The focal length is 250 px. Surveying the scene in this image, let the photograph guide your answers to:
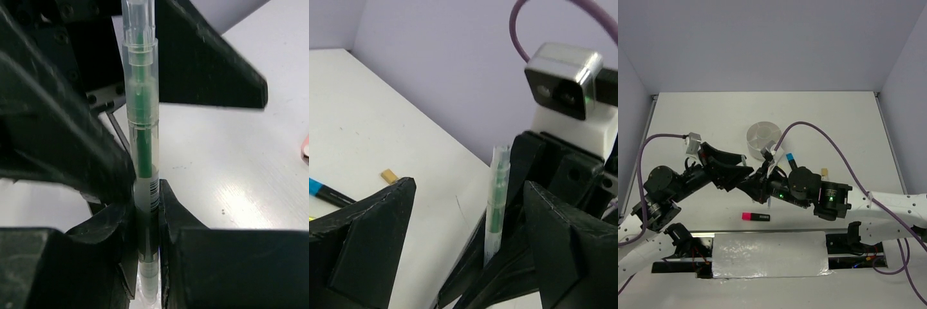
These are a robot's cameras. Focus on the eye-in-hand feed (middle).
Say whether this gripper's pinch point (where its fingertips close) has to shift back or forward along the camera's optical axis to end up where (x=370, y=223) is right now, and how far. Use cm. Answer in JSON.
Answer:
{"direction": "back", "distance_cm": 5.7}

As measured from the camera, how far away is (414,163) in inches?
26.19

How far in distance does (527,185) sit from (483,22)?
69.6 cm

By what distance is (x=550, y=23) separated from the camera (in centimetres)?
64.5

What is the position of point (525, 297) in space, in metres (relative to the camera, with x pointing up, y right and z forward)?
(-0.314, 0.137, 0.543)

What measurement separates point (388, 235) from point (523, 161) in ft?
0.326

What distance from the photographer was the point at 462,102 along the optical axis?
0.836 meters

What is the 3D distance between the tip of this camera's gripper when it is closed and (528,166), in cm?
4.6

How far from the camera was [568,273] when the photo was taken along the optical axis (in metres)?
0.073

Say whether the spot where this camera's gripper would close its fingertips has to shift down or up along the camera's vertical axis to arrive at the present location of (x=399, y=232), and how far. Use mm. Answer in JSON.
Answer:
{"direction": "down", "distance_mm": 20}

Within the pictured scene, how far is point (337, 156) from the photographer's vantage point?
55.6 centimetres

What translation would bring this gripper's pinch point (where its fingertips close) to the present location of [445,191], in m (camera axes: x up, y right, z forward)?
(-0.078, -0.048, 0.499)

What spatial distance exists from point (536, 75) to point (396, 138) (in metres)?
0.588

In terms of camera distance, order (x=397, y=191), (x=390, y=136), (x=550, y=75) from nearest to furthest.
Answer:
1. (x=397, y=191)
2. (x=550, y=75)
3. (x=390, y=136)

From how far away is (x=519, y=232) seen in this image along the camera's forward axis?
0.157m

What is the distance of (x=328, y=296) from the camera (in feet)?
0.236

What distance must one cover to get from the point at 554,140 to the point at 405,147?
1.842 feet

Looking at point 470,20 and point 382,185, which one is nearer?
point 382,185

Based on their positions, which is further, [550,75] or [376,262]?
[550,75]

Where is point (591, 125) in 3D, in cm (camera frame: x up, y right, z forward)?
(1.9, 8.4, 16.2)

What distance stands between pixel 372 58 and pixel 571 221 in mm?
964

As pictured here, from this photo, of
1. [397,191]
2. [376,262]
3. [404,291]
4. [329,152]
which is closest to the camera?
[376,262]

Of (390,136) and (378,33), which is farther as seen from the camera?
(378,33)

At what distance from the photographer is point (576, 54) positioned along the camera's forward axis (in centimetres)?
14.3

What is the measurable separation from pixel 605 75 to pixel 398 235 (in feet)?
0.461

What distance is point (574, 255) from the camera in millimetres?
68

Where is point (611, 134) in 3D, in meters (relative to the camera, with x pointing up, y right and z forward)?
(0.014, 0.099, 0.163)
